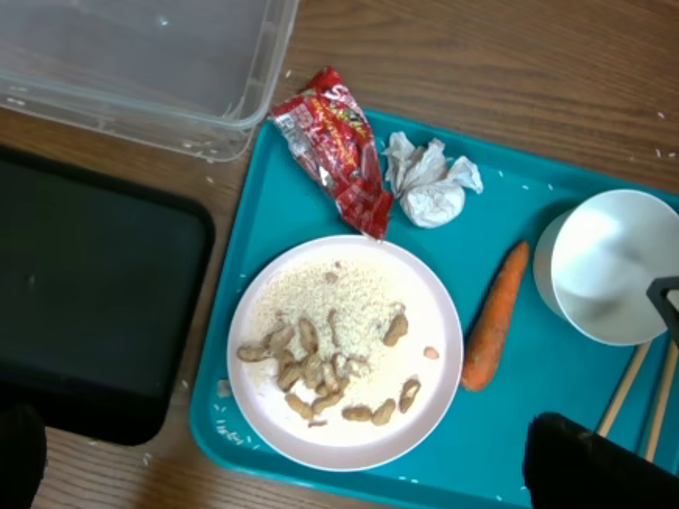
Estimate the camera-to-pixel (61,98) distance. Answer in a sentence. The estimated depth of pixel (61,98) from the camera is 349 millimeters.
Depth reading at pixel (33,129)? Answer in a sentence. Pixel (33,129) sits 372 millimeters from the camera.
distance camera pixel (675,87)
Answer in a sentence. The estimated depth of pixel (675,87) from the camera is 470 millimeters.
